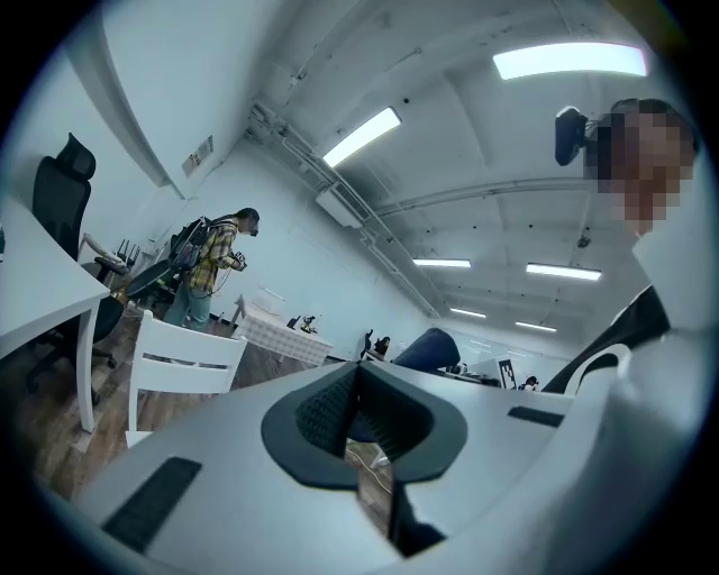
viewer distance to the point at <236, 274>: 239.3 centimetres
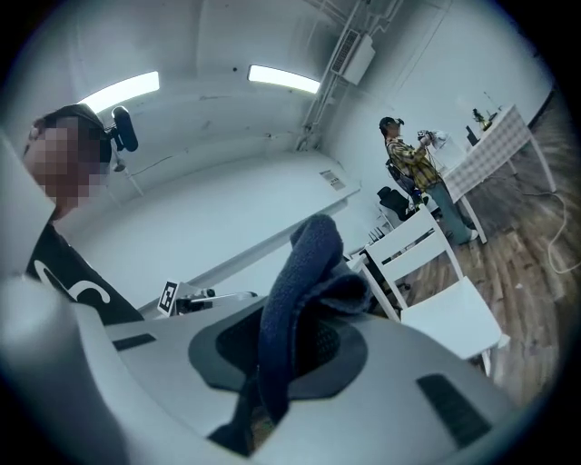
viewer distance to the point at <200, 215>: 157.9 centimetres
